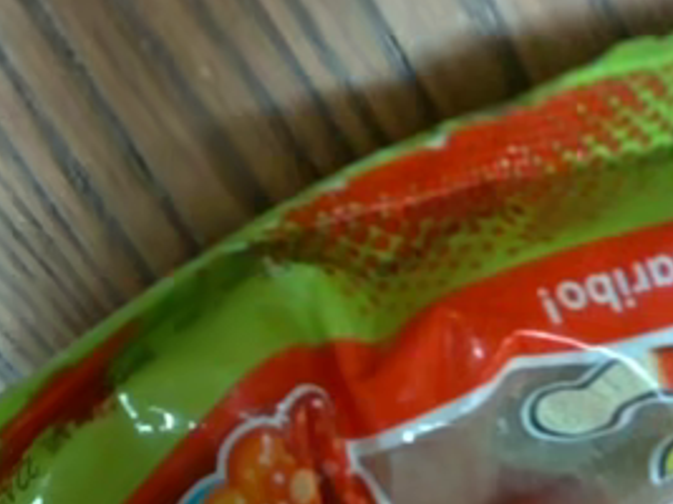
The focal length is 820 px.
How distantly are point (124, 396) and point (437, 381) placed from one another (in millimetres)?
33

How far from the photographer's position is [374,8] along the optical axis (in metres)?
0.09

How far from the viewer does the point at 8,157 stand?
0.282 feet

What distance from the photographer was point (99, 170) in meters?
0.09

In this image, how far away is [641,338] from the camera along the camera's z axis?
0.09 meters

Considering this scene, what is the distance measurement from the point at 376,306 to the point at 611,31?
4.0cm

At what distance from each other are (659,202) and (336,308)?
38mm

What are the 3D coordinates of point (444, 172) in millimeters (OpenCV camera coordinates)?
(12, -9, 94)

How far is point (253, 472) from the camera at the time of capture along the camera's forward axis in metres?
0.08

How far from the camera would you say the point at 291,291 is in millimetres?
88

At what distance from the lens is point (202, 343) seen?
8.2cm

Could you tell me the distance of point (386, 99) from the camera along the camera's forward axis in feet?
0.30

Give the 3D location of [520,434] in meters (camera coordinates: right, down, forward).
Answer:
(0.021, 0.022, 0.097)

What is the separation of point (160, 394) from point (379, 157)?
0.116ft

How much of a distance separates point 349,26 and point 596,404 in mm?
51

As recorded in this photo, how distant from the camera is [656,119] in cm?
9.7

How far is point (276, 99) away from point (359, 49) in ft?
0.03

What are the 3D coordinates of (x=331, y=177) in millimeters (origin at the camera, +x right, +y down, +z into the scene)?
(-1, -8, 92)
